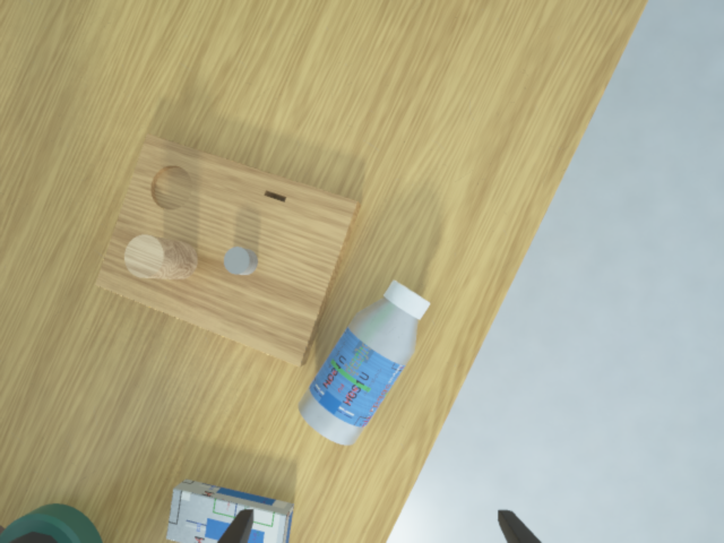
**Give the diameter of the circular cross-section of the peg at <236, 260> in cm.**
2.0 centimeters

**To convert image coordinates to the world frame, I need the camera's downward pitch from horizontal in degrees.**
80 deg

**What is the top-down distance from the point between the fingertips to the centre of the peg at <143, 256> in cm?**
19.9 centimeters

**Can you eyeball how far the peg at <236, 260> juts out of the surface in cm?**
1.5 centimeters

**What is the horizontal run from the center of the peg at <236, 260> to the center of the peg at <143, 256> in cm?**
5.4 centimeters

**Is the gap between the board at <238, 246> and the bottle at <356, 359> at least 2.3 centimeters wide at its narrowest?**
nope

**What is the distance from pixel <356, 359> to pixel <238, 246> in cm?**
12.8 centimeters

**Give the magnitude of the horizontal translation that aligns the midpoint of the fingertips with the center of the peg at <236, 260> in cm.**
15.3 centimeters

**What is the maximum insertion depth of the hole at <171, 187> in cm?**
0.5 centimeters

